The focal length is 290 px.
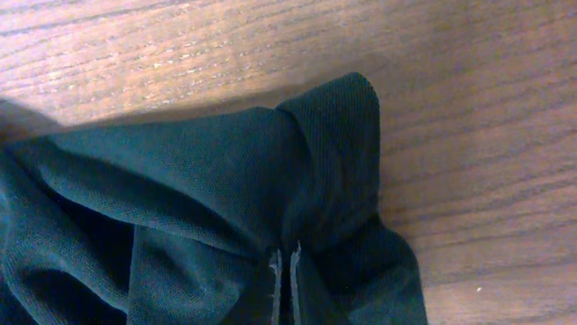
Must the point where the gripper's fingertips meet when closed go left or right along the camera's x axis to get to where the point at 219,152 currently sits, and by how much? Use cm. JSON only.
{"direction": "left", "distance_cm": 2.5}

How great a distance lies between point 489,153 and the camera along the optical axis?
0.11 m

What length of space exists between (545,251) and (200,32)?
0.16 meters

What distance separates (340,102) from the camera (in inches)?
4.04

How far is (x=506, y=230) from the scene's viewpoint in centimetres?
10.5

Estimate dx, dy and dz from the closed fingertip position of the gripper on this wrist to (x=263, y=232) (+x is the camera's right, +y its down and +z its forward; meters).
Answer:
(-0.008, -0.009, 0.011)

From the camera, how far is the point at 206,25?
127mm

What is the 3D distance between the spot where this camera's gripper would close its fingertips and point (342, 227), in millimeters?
26

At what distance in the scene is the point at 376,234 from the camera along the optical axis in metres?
0.11

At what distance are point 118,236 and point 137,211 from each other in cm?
2.2

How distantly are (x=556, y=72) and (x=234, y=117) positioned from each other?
0.12 m

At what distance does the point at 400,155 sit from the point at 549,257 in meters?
0.06

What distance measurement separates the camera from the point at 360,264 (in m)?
0.11

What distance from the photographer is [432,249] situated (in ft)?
0.36

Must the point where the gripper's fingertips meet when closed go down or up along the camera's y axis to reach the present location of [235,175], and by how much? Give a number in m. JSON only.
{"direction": "up", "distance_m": 0.029}

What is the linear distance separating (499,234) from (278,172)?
8.3 cm

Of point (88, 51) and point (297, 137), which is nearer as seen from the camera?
point (297, 137)

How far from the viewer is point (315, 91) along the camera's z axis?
10.7 cm

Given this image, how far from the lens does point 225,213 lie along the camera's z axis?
0.363 ft

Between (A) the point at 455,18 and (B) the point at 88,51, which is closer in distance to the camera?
(A) the point at 455,18

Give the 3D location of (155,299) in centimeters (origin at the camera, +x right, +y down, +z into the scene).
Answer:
(-5.4, 5.7, 12.0)

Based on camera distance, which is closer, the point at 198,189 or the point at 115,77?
the point at 198,189

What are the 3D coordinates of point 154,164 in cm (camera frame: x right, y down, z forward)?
(-5.4, 0.2, 12.0)

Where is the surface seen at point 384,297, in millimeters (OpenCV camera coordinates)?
(36, 49, 105)
